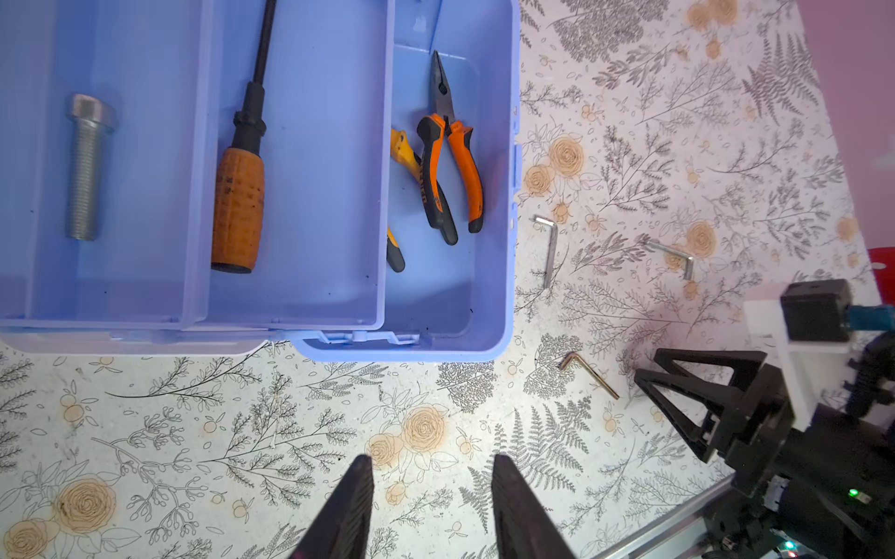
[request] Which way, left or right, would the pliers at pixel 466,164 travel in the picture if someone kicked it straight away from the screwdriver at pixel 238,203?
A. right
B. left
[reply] A. right
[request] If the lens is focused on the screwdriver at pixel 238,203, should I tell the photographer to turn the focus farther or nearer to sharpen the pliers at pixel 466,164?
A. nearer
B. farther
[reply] B. farther
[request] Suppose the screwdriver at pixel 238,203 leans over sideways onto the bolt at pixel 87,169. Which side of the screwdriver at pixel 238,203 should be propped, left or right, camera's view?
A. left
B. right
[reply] A. left
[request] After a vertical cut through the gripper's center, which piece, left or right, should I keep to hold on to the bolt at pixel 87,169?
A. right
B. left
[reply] B. left
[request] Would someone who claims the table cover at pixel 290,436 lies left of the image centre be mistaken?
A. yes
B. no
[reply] B. no
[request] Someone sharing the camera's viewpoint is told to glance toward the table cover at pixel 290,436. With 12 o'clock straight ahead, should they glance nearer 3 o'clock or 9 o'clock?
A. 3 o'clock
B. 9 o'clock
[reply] B. 9 o'clock
